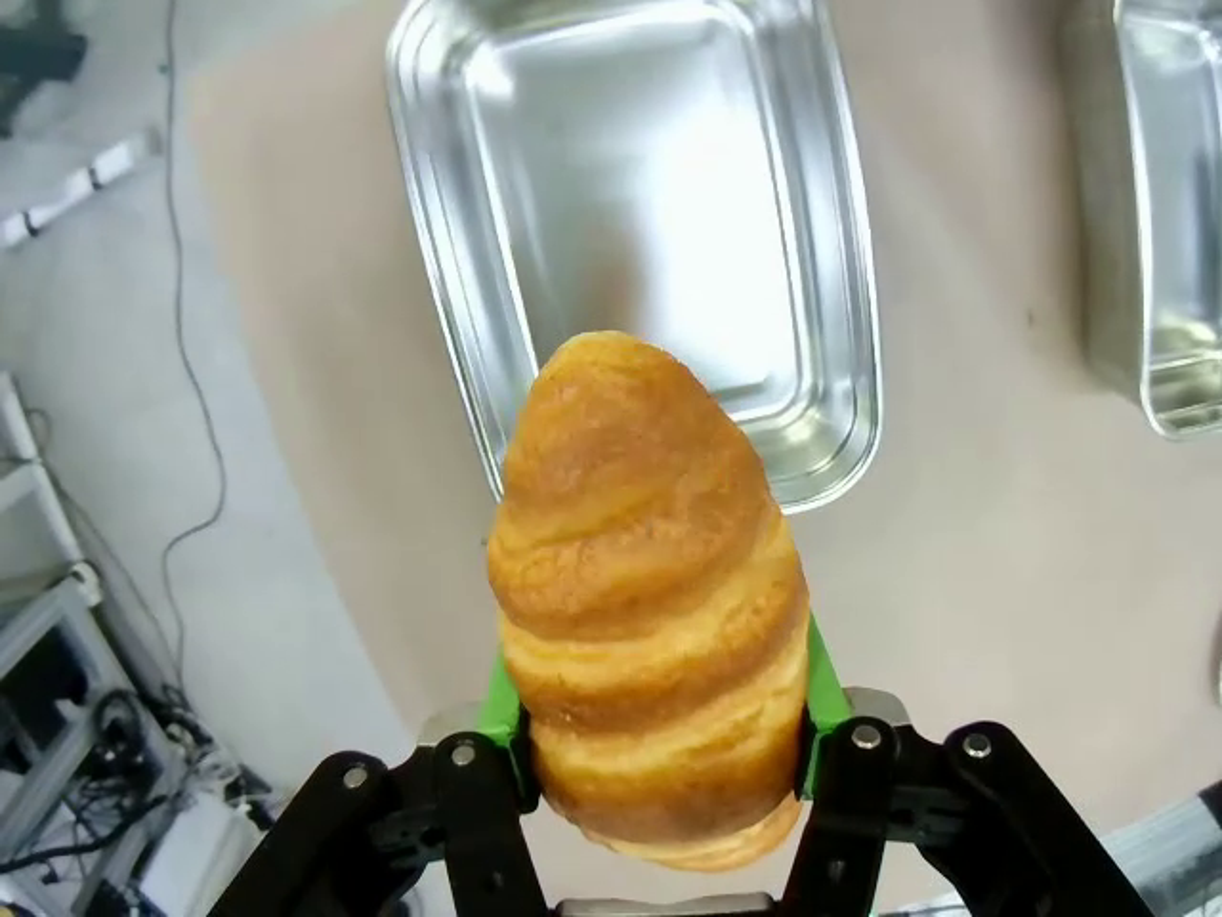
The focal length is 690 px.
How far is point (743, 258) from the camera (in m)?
0.241
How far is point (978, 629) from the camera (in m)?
0.309
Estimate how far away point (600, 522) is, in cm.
9.8
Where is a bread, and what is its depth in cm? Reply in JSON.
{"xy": [648, 600], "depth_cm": 9.8}
